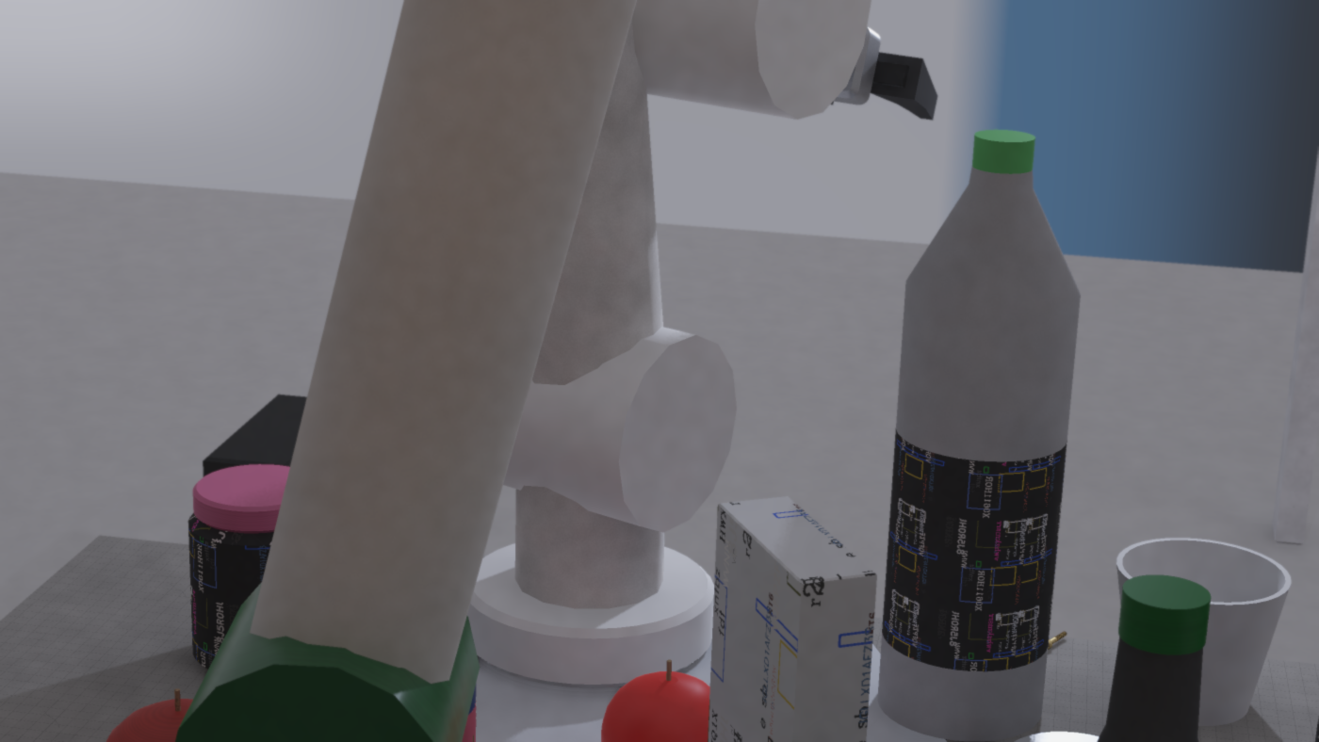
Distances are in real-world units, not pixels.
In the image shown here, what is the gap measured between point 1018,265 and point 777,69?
0.15 metres

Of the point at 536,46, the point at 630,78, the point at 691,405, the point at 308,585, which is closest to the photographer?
the point at 536,46

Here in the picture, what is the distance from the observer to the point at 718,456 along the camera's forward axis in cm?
124.0

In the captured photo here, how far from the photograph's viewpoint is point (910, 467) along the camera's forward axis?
1.14 m

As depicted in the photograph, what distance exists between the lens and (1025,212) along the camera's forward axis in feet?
3.63

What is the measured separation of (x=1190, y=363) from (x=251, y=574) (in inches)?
147.69

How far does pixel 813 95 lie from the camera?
3.721 ft

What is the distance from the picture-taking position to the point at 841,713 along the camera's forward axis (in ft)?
3.07

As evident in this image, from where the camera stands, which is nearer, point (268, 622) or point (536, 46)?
point (536, 46)

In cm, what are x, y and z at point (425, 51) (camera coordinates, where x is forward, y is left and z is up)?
(76.0, 7.9, 10.8)

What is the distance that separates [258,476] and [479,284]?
1.558ft

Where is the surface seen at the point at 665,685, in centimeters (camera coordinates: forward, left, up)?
(108.6, -0.3, -15.2)

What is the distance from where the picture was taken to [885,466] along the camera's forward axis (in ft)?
13.24

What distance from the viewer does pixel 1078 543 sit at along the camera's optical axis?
3713 mm

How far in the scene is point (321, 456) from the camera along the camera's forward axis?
807mm

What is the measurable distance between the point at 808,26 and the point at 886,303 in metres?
3.96

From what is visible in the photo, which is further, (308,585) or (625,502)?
(625,502)

